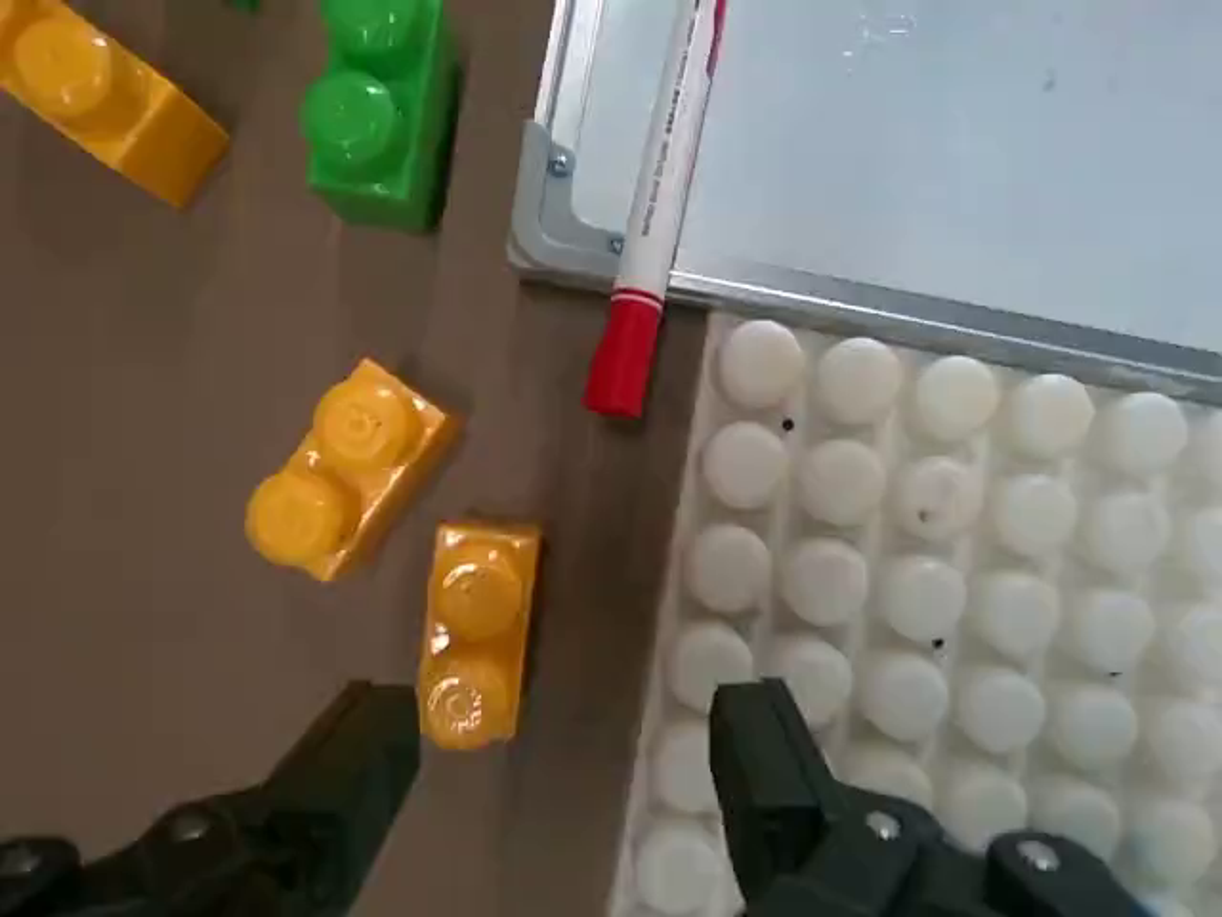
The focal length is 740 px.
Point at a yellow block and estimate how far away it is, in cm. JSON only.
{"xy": [476, 631], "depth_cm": 20.6}
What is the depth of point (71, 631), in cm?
25.3
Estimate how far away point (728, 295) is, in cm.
23.0
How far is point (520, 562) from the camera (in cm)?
21.8
